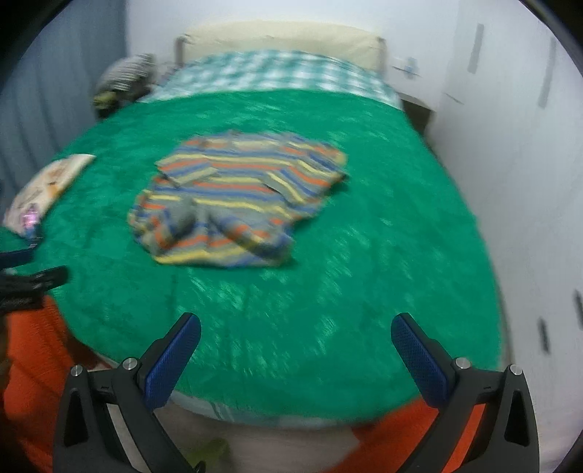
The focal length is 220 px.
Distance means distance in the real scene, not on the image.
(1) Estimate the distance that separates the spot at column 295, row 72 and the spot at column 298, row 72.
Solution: 0.025 meters
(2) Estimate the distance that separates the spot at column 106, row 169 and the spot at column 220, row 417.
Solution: 0.741 meters
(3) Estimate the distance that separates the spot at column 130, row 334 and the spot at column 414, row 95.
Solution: 2.388 meters
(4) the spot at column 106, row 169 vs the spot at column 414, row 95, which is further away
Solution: the spot at column 414, row 95
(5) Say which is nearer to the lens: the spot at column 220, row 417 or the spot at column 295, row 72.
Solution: the spot at column 220, row 417
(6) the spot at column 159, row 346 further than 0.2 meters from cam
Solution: no
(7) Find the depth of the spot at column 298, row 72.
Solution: 1.118 meters
